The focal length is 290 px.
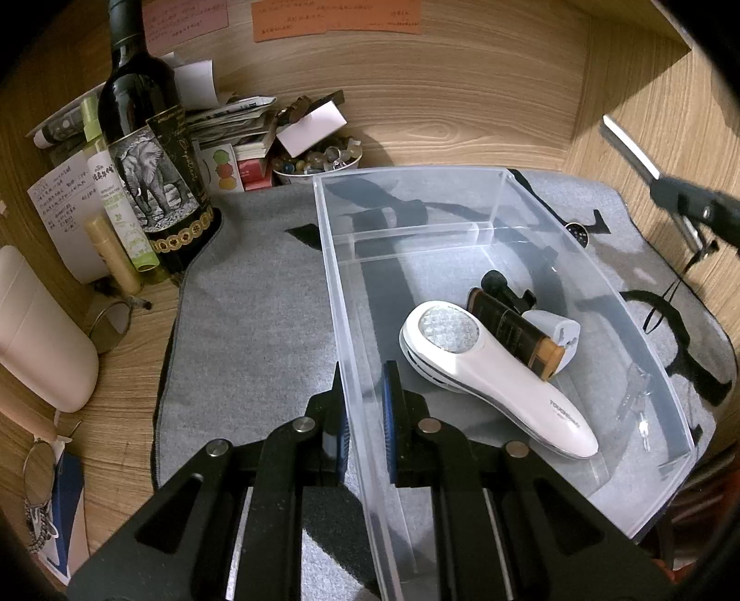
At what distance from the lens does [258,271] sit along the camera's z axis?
0.229m

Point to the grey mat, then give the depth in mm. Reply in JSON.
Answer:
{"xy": [249, 323], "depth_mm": 198}

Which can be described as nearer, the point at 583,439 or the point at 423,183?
the point at 583,439

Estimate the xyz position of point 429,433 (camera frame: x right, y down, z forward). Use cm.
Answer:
(1.7, 3.8, 7.3)

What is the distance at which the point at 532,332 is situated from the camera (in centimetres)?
14.1

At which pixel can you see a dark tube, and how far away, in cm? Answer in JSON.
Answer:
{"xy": [513, 330], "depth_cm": 15.0}

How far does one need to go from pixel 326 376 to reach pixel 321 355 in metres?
0.016

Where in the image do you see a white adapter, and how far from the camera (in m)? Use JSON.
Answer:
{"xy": [562, 333], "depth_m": 0.138}

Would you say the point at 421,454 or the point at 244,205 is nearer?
the point at 421,454

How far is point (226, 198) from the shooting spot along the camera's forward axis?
0.831 feet

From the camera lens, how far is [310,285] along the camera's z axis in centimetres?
22.1

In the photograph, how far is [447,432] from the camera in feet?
0.239

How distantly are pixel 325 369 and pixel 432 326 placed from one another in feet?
0.240

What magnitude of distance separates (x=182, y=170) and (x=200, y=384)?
0.528ft

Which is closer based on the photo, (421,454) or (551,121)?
(421,454)

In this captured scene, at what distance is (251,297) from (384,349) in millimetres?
112

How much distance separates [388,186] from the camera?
0.659ft

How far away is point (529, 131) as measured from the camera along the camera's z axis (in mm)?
368

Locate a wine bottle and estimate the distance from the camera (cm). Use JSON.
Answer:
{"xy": [148, 152], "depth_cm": 13.4}

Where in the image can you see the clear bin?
(462,171)

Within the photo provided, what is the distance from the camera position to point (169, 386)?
162mm

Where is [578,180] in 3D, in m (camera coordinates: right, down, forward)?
(0.339, -0.195, 0.339)
